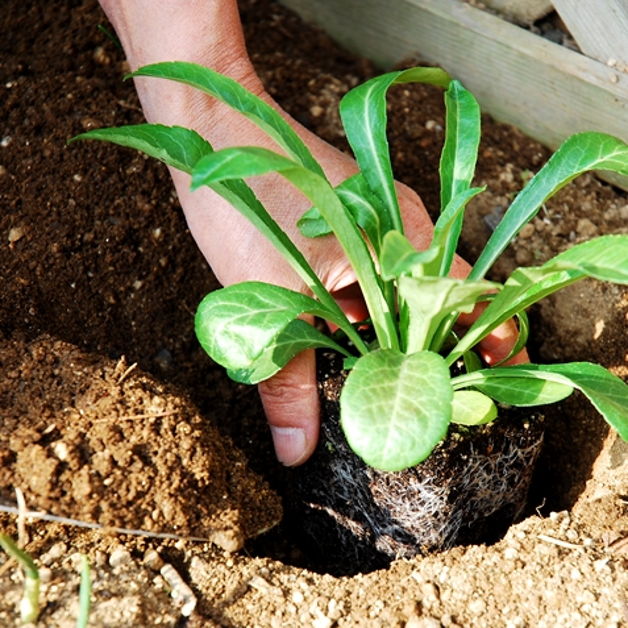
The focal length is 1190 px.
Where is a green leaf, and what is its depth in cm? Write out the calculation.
Pixel: (229, 190)
Edges: (121, 127), (361, 342)
Span in the image = √((361 − 121)² + (342 − 127)²) = 322 px
Real span ≈ 12.1 cm
Depth = focal length × real span ÷ span in the image = 1190 × 12.1 ÷ 322 = 44.7 cm
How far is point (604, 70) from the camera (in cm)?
57.2
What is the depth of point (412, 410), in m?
0.399
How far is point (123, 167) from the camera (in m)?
0.567
